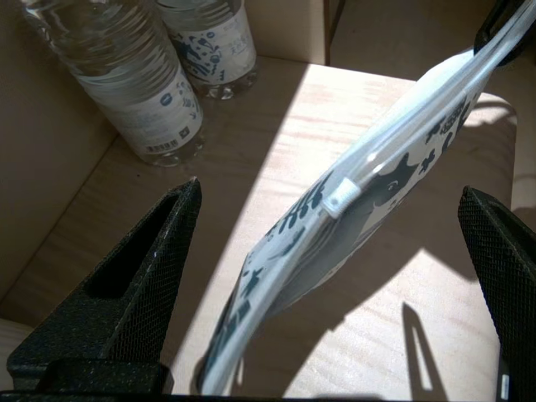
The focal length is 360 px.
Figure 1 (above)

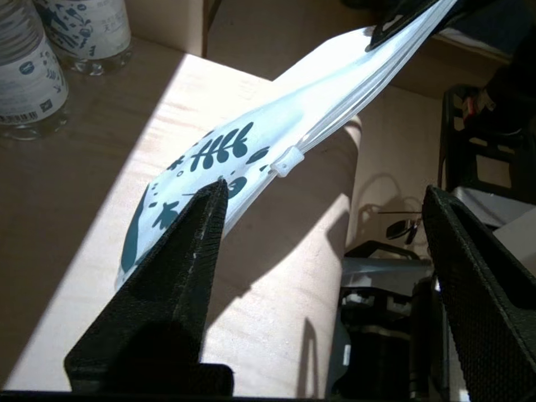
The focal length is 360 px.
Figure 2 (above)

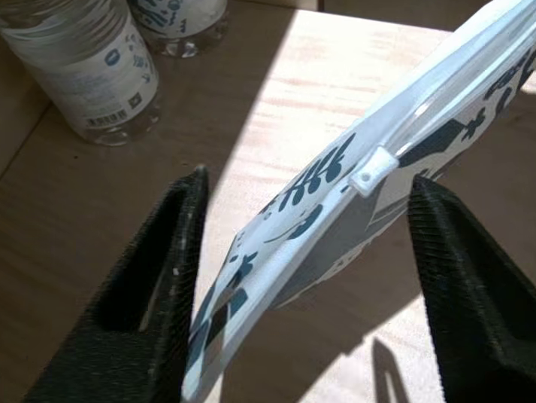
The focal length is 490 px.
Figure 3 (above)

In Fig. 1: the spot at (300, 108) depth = 341 millimetres.
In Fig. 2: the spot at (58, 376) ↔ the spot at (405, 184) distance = 1270 millimetres.
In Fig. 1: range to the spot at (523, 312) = 83 millimetres.
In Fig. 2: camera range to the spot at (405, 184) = 1318 millimetres.
